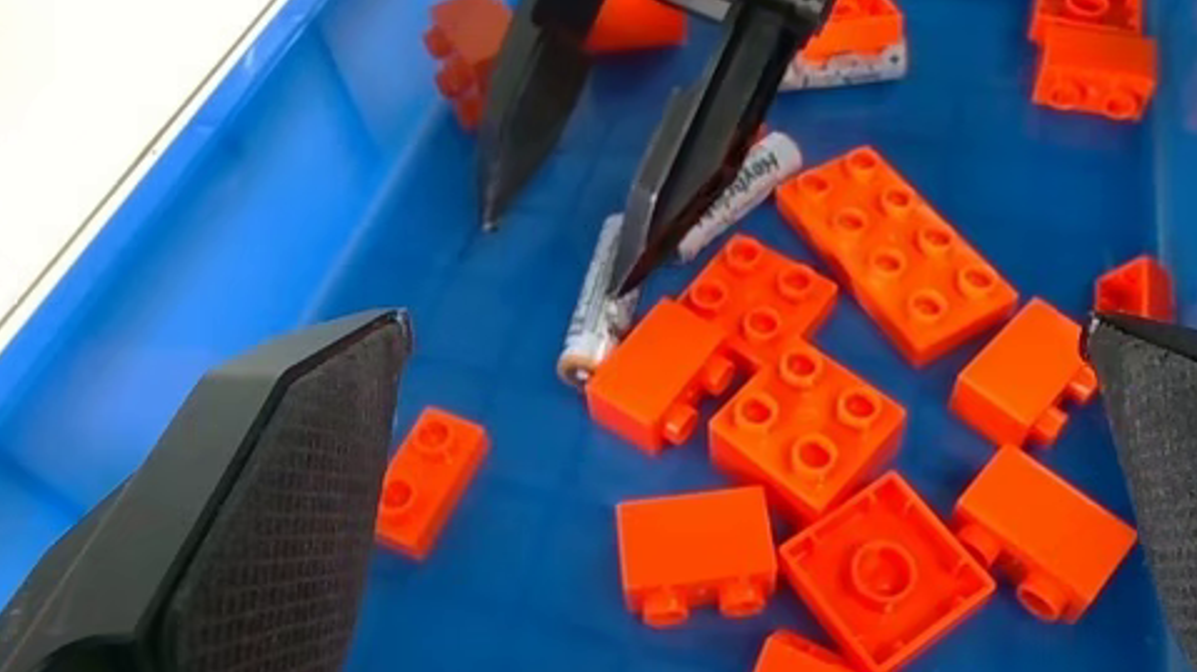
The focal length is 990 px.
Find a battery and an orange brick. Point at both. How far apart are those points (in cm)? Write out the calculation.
Battery: pixel (770, 163), depth: about 25.0 cm
Orange brick: pixel (443, 450), depth: about 20.7 cm
Gap across the image: about 9.8 cm
Depth gap = 25.0 - 20.7 = 4.3 cm
Total distance = sqrt(gap across the image^2 + depth gap^2) = sqrt(9.8^2 + 4.3^2) = 10.7 cm
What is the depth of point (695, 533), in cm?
19.1
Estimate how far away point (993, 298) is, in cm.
22.3
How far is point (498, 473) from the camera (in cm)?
21.5
